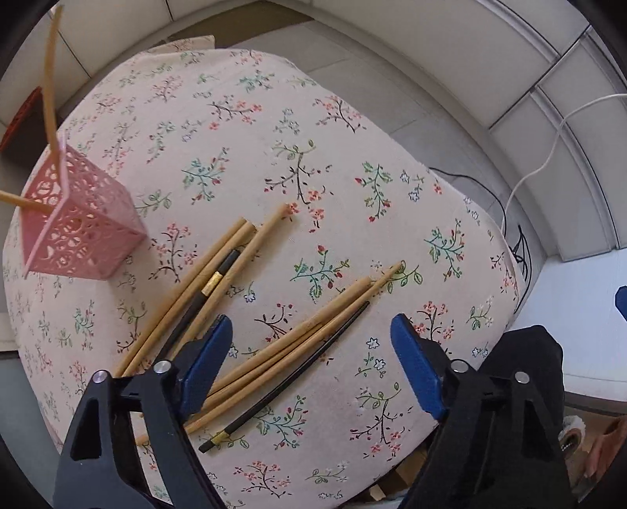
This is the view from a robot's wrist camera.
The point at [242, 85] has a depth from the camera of 8 inches.
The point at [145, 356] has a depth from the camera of 6 inches.
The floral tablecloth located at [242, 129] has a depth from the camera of 8 inches.
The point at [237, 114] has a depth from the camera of 8 inches.
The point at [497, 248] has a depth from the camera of 8 inches.
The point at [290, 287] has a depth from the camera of 7 inches.
